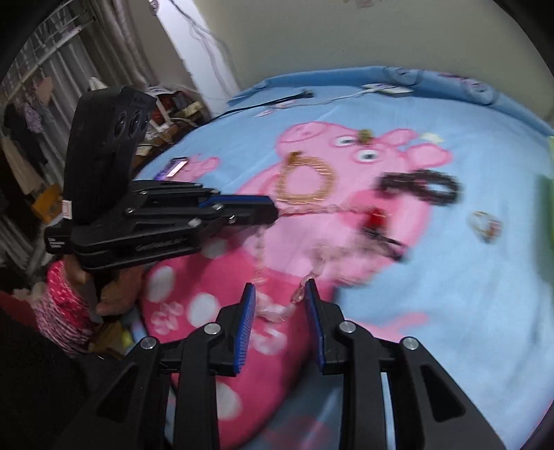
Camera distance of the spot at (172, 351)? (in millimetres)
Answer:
The spot at (172, 351) sits about 67 millimetres away.
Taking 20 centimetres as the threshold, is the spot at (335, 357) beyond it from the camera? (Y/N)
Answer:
N
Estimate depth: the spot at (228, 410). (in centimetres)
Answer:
Somewhere near 8.8 centimetres.
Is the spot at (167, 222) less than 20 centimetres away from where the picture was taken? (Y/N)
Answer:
Y
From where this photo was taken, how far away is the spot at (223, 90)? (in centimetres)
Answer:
Estimated at 63.0 centimetres.
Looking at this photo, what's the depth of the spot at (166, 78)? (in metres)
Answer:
About 0.631 metres from the camera.
